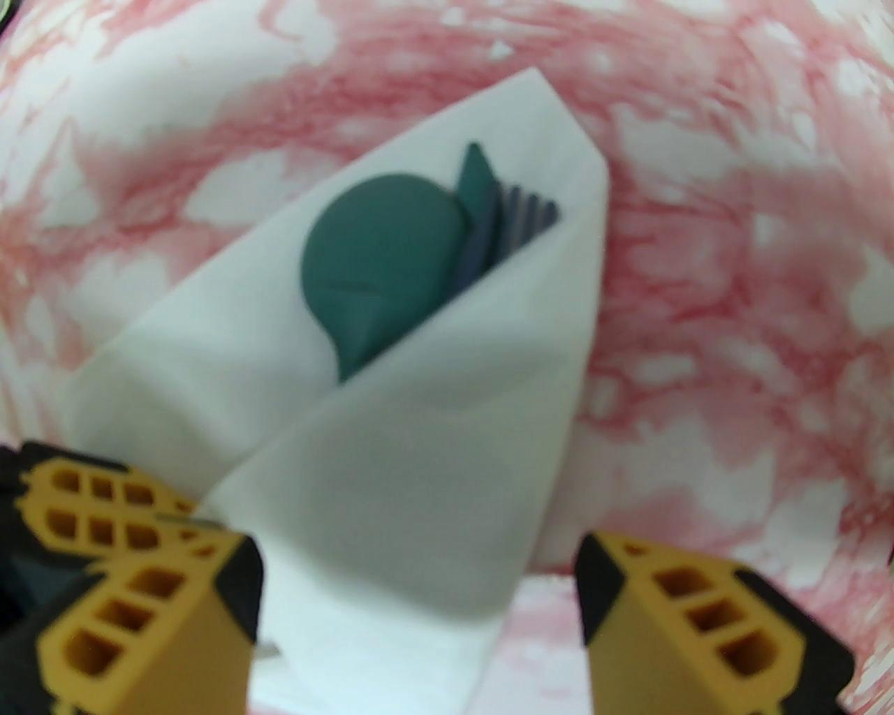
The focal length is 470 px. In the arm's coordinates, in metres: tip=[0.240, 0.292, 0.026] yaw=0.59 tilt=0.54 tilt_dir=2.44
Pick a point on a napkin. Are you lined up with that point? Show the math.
Napkin: pixel (433, 474)
Where the gripper would land: (440, 538)
Gap right in the picture ≈ -0.002 m
Gap up in the picture ≈ 0.017 m
Picture right, in the arm's axes = (cos(yaw), sin(yaw)) = (cos(0.59), sin(0.59)) = (0.831, 0.556)
Picture up, in the arm's axes = (-sin(yaw), cos(yaw)) = (-0.556, 0.831)
Move = gap right · picture right + gap up · picture up = -0.002 · (0.831, 0.556) + 0.017 · (-0.556, 0.831) = (-0.011, 0.013) m
Goal = tip + move = (0.240, 0.292) + (-0.011, 0.013) = (0.229, 0.305) m
Distance to move = √((-0.011)² + 0.013²) = 0.017 m
Lined up (within 0.02 m)? 0.017 < 0.02, so yes
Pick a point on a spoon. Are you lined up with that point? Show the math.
Spoon: pixel (380, 258)
Where the gripper would land: (440, 538)
Gap right in the picture ≈ -0.013 m
Gap up in the picture ≈ 0.067 m
Picture right, in the arm's axes = (cos(yaw), sin(yaw)) = (cos(0.59), sin(0.59)) = (0.831, 0.556)
Picture up, in the arm's axes = (-sin(yaw), cos(yaw)) = (-0.556, 0.831)
Move = gap right · picture right + gap up · picture up = -0.013 · (0.831, 0.556) + 0.067 · (-0.556, 0.831) = (-0.048, 0.048) m
Goal = tip + move = (0.240, 0.292) + (-0.048, 0.048) = (0.192, 0.340) m
Distance to move = √((-0.048)² + 0.048²) = 0.068 m
Lined up (within 0.02 m)? 0.068 ≥ 0.02, so no
